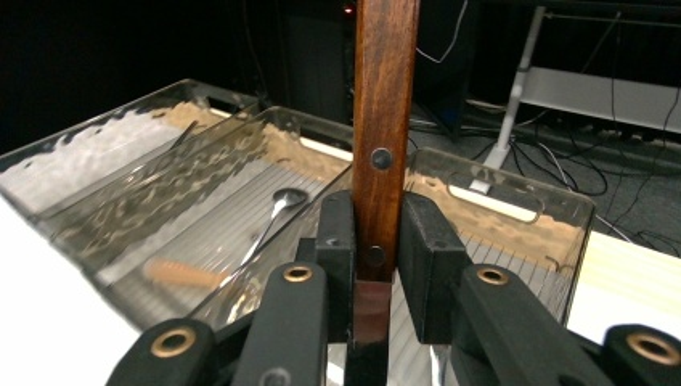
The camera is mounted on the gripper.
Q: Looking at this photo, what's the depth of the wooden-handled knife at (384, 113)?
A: I'd say 8.4 centimetres.
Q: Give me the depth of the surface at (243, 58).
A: Maybe 150.2 centimetres.
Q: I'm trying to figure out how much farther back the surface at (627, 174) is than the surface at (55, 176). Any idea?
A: by 100.6 centimetres
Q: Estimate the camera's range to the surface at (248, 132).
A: About 40.7 centimetres from the camera.
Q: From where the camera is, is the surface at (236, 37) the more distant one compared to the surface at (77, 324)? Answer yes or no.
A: Yes
